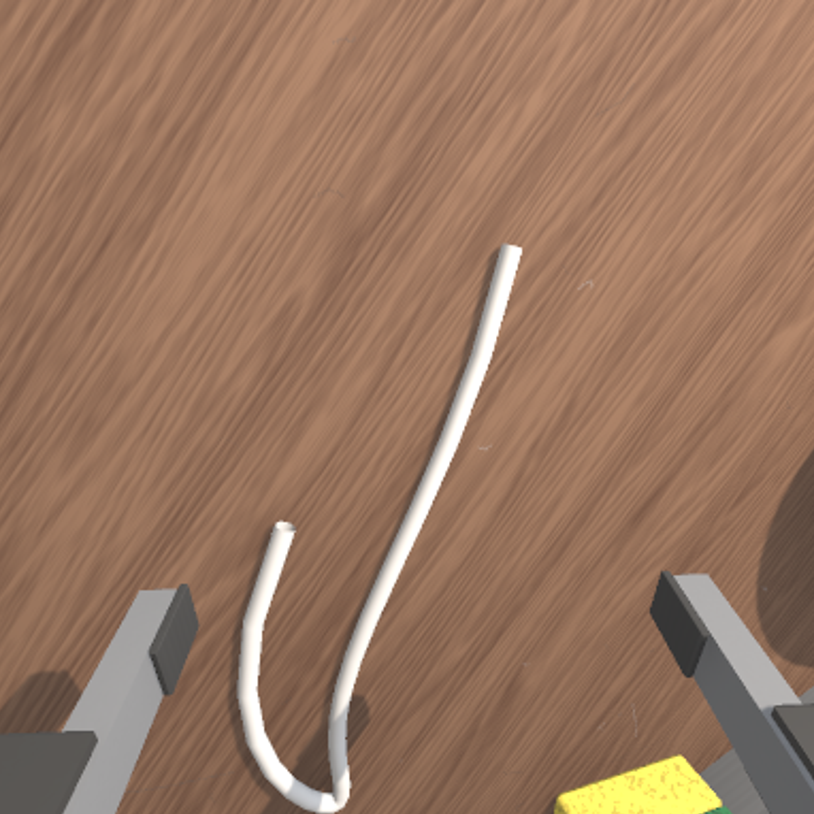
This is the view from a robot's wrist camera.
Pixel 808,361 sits one hundred eighty-two millimetres from the gripper's fingertips.
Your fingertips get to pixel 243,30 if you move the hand thirty-seven millimetres left, one hundred two millimetres up and sixty-five millimetres forward.
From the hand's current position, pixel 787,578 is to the right.
